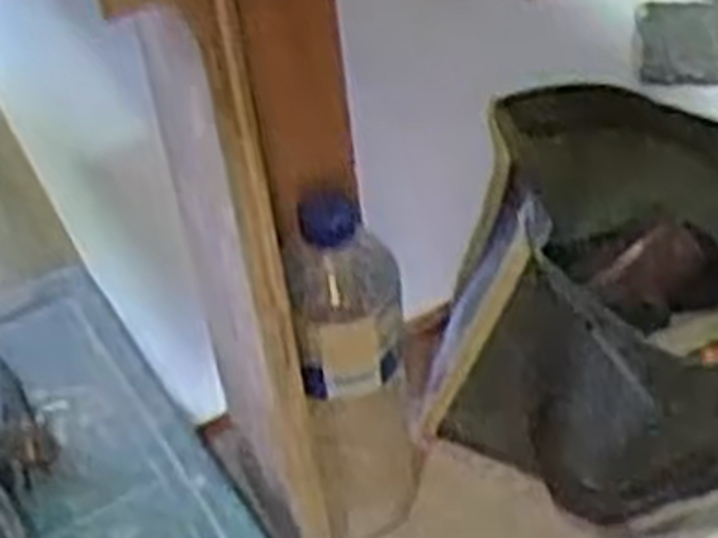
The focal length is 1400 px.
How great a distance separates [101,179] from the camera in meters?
1.168

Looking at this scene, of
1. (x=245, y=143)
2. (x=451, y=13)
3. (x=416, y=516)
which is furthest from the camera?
(x=451, y=13)

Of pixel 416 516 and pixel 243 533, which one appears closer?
pixel 243 533

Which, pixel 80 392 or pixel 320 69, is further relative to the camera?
pixel 80 392

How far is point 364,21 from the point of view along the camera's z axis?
1290mm

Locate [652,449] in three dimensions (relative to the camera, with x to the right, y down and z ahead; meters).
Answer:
(0.175, 0.108, 0.830)

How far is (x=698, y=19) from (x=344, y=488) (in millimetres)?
556

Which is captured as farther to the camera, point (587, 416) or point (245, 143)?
point (587, 416)

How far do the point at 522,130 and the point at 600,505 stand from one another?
24.8 cm

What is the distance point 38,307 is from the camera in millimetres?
928

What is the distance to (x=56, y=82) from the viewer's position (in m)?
1.243

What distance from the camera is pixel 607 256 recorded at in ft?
2.982

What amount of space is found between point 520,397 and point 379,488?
0.362 ft

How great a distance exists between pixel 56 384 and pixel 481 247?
11.21 inches

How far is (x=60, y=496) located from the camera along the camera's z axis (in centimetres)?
82.6

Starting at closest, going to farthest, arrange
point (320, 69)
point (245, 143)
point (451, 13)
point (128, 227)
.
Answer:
point (245, 143)
point (320, 69)
point (128, 227)
point (451, 13)

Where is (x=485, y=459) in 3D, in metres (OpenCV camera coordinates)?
(0.086, 0.129, 0.952)

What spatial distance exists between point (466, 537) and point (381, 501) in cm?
6.1

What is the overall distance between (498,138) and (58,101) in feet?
1.676

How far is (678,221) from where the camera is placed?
37.09 inches

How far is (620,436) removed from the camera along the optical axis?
32.29 inches

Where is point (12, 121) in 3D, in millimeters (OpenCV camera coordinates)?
(-295, -126, 1211)

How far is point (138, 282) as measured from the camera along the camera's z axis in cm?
110.3
